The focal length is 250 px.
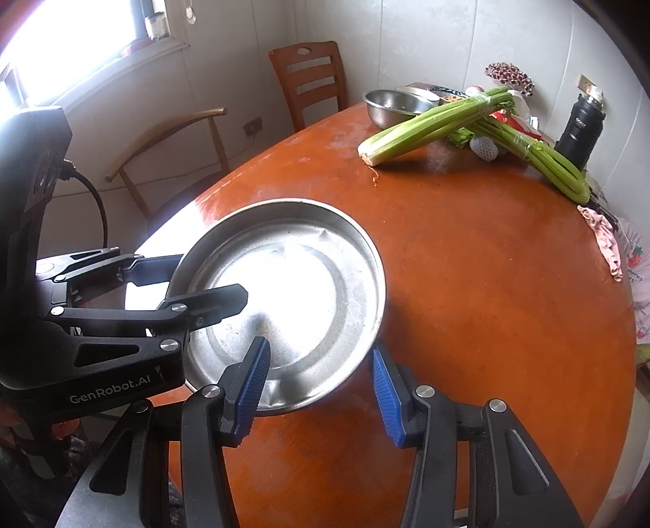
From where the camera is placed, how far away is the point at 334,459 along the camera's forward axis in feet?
0.536

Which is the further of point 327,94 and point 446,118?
point 327,94

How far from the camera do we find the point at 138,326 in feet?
0.268

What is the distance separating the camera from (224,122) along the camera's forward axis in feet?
2.961

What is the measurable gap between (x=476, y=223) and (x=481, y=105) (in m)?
0.249

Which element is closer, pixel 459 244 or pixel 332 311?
pixel 332 311

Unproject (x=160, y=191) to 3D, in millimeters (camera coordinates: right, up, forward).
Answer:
(-626, 340, 798)

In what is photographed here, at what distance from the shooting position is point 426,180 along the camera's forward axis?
0.341m

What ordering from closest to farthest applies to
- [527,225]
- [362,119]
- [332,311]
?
1. [332,311]
2. [527,225]
3. [362,119]

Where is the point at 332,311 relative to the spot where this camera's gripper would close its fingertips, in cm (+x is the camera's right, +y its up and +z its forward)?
(0.5, 1.8, 0.9)

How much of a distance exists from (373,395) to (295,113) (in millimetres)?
1046

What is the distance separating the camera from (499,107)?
310 millimetres

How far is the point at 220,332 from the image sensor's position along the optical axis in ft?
0.462

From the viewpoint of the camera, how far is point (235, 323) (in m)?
0.143

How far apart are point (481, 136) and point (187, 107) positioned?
3.219ft

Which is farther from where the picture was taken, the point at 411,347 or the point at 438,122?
the point at 438,122

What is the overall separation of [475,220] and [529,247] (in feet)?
0.327

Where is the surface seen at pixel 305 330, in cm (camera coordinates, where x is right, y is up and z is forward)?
(-0.8, -2.9, 13.6)

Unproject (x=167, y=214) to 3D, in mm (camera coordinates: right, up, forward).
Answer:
(-572, 236, 792)

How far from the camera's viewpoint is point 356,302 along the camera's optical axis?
137mm

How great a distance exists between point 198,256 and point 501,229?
37.3cm

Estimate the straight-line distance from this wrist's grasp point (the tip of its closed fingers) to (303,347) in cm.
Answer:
1.0

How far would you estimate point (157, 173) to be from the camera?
2.463 feet

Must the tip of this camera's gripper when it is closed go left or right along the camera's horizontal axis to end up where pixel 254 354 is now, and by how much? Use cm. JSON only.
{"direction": "left", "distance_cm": 2.9}

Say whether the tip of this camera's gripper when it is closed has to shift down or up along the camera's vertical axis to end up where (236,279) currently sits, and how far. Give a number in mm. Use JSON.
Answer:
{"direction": "up", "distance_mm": 36}

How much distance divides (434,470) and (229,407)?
0.211 feet

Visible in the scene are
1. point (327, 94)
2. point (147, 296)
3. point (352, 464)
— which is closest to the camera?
point (352, 464)
